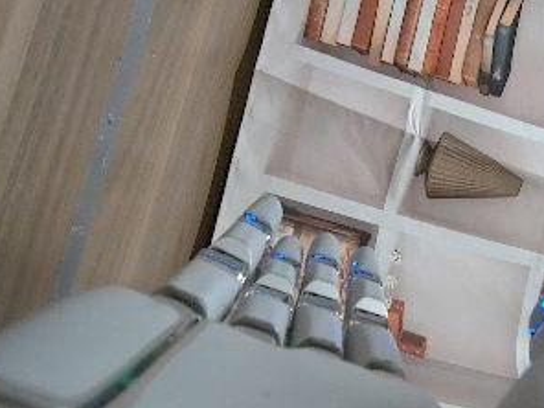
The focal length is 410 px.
The camera's distance to the surface at column 326, row 107 comes out to 47.9 cm.
Measured from the camera, the surface at column 223, row 158 is 49.1 cm away.
The camera is separated from the surface at column 504, row 164 by 45.3 cm.
The range from the camera to the surface at column 173, row 260 is 43.3 cm.
